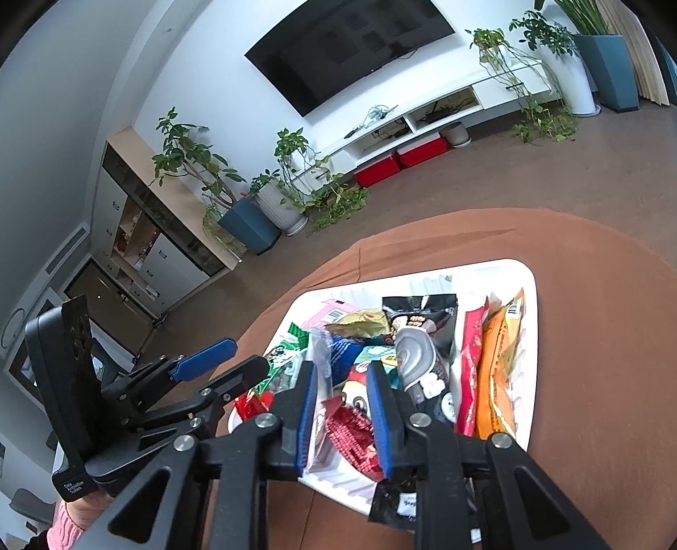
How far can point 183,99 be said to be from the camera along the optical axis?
1.76 m

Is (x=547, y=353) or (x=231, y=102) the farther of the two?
(x=231, y=102)

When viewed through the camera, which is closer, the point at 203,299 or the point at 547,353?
the point at 547,353

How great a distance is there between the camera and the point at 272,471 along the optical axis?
0.06 meters

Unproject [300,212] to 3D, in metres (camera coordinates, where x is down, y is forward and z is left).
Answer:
(-0.495, 2.110, 0.300)

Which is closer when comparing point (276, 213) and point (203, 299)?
point (276, 213)

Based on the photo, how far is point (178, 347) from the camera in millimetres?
2344

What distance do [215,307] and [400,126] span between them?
6.993 feet

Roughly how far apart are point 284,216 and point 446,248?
1.99 metres

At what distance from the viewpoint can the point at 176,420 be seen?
11.3 centimetres

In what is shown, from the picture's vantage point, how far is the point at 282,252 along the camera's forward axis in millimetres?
2110

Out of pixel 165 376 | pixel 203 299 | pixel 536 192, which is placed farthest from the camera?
pixel 203 299

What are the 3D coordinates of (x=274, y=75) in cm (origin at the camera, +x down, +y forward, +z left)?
(-146.6, 156.6, 45.8)

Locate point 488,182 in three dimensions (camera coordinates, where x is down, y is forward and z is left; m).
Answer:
(-0.454, 1.109, -0.707)

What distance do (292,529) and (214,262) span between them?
2996 millimetres

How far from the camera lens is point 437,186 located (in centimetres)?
137.2

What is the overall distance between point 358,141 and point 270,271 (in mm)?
1143

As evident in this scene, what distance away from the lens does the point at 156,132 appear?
2.02 meters

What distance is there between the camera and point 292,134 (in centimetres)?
178.1

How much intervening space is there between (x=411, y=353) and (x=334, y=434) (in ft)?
0.23

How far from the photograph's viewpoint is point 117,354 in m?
3.10

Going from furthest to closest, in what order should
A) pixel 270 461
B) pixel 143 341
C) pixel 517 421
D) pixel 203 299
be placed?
pixel 143 341, pixel 203 299, pixel 517 421, pixel 270 461

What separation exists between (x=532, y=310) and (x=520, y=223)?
0.459ft
